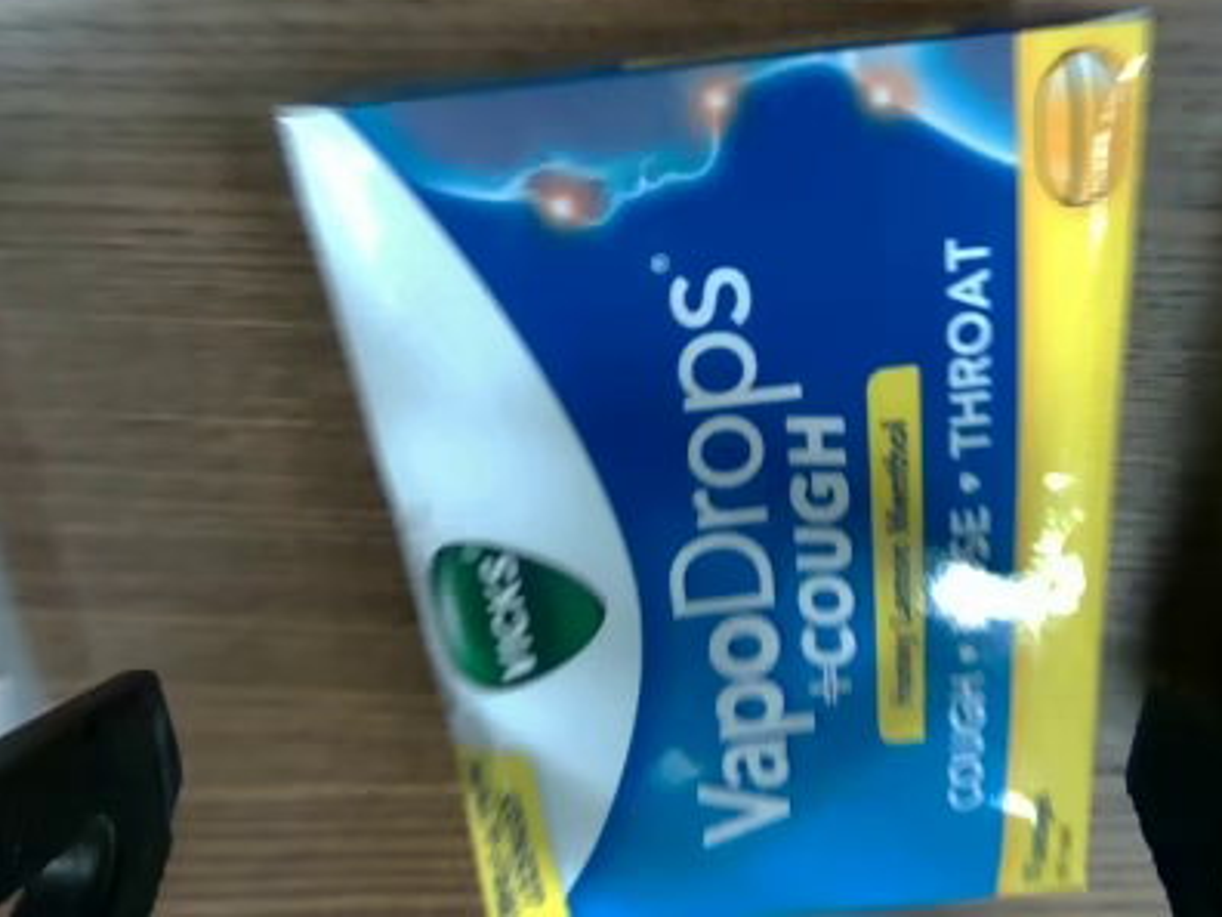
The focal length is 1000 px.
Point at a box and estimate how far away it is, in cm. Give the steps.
Location: (726, 285)
Opposite edges: (400, 524), (1112, 450)
Size in the image = √((1112 − 400)² + (524 − 450)²) = 716 px
Real size ≈ 7.7 cm
Distance from the camera = focal length × real size ÷ size in the image = 1000 × 7.7 ÷ 716 = 10.8 cm
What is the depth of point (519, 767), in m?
0.12
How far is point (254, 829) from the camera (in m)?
0.16
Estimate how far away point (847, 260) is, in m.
0.10
